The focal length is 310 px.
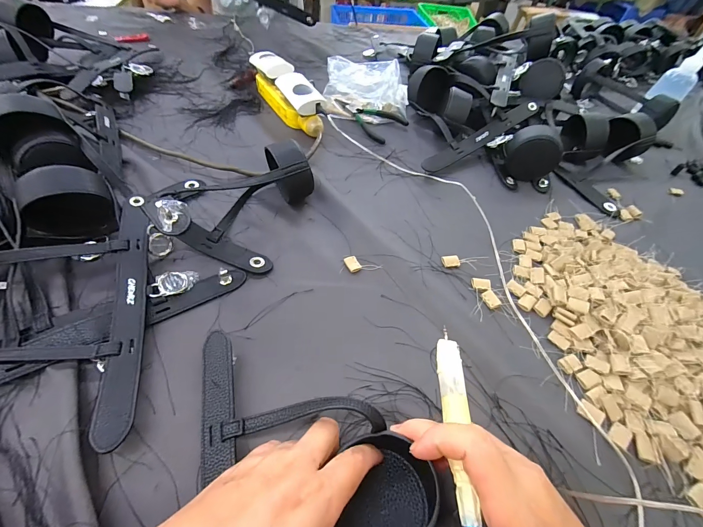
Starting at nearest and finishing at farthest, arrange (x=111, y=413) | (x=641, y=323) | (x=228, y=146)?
(x=111, y=413)
(x=641, y=323)
(x=228, y=146)

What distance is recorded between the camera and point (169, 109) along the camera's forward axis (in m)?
0.55

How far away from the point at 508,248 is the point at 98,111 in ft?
2.08

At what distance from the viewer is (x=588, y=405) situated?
0.28 metres

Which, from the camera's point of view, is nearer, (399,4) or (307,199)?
(307,199)

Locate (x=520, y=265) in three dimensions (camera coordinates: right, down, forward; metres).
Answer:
(0.208, 0.002, 0.378)

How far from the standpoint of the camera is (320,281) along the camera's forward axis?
0.35 meters

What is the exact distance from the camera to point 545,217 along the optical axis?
440mm

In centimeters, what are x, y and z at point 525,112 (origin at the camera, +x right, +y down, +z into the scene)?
(29.8, -25.8, 52.8)

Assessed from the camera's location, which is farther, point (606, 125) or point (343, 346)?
point (606, 125)

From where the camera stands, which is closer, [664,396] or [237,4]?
[664,396]

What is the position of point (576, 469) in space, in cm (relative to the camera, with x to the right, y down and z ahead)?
(18.0, 16.5, 24.7)

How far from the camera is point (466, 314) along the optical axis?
0.32 meters

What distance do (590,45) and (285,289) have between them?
942 mm

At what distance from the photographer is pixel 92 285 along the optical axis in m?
0.33

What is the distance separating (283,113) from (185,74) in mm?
268

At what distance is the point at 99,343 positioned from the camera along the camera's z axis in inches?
10.59

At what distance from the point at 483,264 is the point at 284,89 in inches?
16.22

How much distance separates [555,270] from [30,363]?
1.741ft

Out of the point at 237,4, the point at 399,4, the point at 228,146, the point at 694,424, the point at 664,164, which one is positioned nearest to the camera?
the point at 694,424

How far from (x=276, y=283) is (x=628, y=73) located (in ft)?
3.42

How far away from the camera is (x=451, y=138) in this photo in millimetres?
496

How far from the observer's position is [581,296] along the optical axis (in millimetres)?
336
